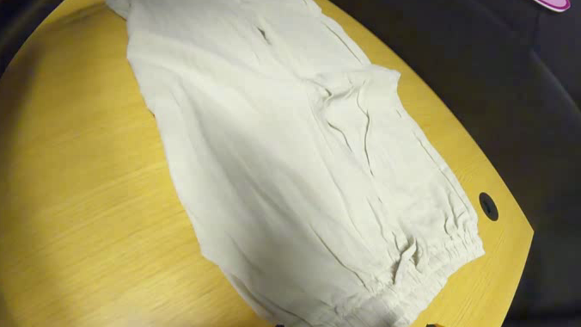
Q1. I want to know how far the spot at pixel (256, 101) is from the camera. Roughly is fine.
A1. around 254 mm

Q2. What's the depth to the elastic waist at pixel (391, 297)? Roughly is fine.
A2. around 178 mm

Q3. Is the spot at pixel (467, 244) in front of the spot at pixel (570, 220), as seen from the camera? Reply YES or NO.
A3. YES

